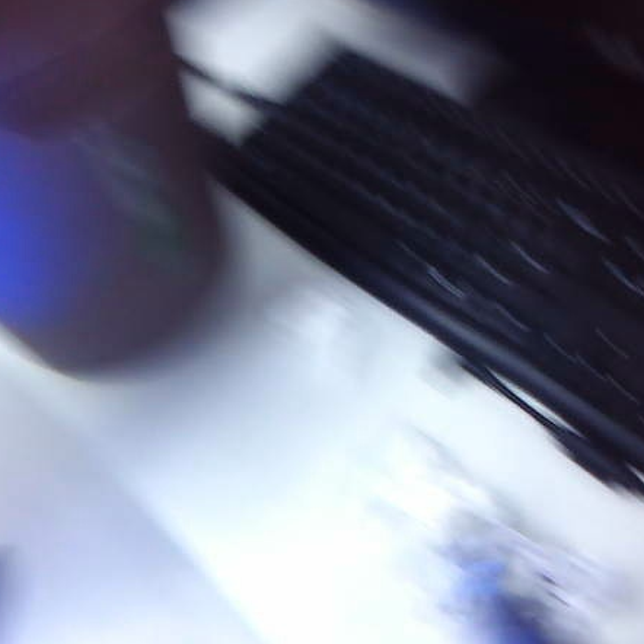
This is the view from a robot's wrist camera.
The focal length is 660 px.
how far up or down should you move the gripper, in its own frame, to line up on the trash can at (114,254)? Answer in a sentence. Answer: Move the gripper 0.068 metres down.
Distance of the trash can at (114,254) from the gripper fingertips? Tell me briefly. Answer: Around 0.242 metres, I'd say.
